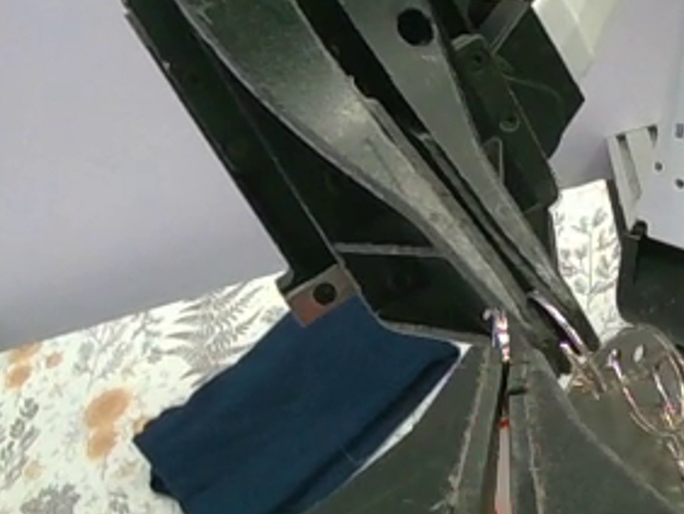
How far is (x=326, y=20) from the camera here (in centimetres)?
21.3

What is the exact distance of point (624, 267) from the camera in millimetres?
554

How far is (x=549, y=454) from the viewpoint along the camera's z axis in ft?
0.320

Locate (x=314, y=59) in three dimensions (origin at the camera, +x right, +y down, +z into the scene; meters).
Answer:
(-0.005, -0.043, 0.207)

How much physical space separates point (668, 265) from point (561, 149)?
363 mm

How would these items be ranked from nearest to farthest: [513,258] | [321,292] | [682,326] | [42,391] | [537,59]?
[513,258], [321,292], [537,59], [682,326], [42,391]

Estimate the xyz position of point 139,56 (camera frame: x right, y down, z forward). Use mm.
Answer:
(-169, -171, 845)

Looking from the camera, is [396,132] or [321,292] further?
[321,292]

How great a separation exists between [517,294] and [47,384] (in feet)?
2.774

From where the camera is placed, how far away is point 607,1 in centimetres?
37.7

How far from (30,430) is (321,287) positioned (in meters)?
0.736

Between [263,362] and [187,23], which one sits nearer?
[187,23]

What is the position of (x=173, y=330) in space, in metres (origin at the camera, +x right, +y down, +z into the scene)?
(-0.155, 0.070, 0.934)

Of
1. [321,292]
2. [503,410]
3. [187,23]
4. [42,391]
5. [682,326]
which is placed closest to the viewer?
[503,410]

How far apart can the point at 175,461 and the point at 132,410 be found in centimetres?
13.8

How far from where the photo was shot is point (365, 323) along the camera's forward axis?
0.784 metres

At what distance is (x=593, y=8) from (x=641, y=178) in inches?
18.29

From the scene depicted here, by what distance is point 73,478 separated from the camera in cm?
84.1

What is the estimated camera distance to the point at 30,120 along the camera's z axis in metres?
0.898

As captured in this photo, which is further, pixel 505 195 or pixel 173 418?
pixel 173 418

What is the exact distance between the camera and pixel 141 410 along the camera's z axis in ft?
2.850

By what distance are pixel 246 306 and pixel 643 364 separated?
754mm

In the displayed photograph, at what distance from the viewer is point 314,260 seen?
0.248 meters
